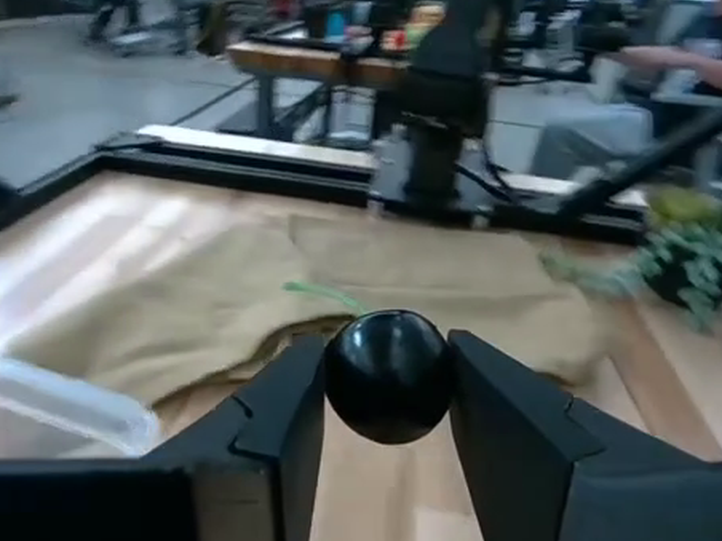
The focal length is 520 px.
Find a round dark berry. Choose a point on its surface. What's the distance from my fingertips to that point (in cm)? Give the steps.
Where the fingertips would meet: at (394, 358), depth ≈ 11.0 cm
Round dark berry: at (385, 374), depth ≈ 9.3 cm
Ahead = object depth − fingertip depth = 9.3 − 11.0 = -1.7 cm
Right of the fingertips ≈ -0.3 cm
Down from the fingertips ≈ 0.0 cm
Total distance = √(ahead² + right² + down²) = √((-1.7)² + (-0.3)² + 0.0²) = 1.7 cm
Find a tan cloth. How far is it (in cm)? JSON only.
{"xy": [376, 288], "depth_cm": 41.1}
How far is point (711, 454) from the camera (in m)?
0.291
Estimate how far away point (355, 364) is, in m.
0.096
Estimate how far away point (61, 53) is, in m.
5.002
